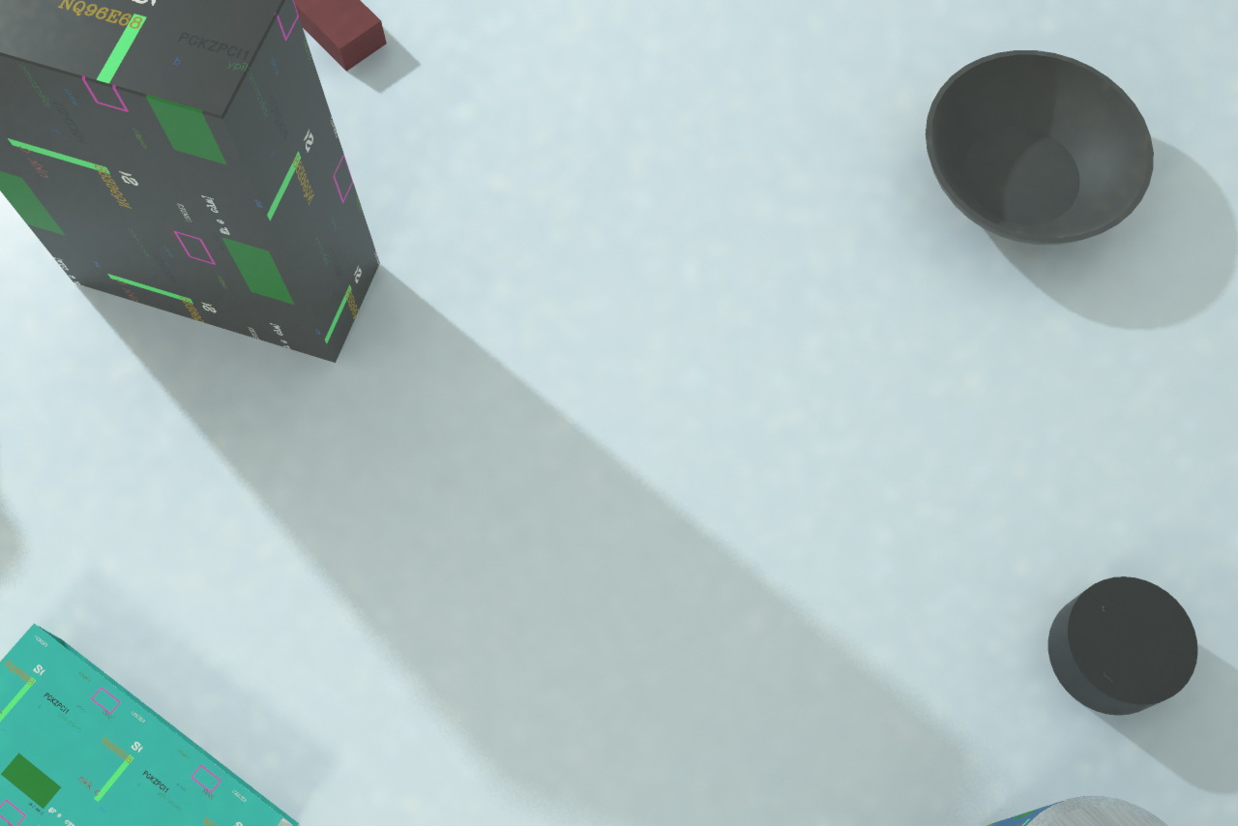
By what amount is the bowl at [1039, 147] deeper than the cap at [1123, 646]?
Answer:
About 12.7 cm
How far back from the lens is the surface at [106, 77]?
Answer:
About 46.9 cm
Depth ordering question: the surface at [1104, 78] in front of the surface at [318, 206] relative to the camera? Reply YES or NO.
Answer:
NO
Depth reading at the surface at [51, 772]?
Answer:
About 55.1 cm
Give an estimate of the distance between the bowl at [1039, 147] and the cap at [1123, 646].
Answer:
About 27.7 cm
Depth reading at the surface at [1098, 119]?
Answer:
About 69.6 cm
So how far is the surface at [318, 19] from the surface at [318, 206]?
Answer:
About 18.9 cm
What's the camera depth reading for the surface at [1225, 290]?
Answer:
About 67.9 cm
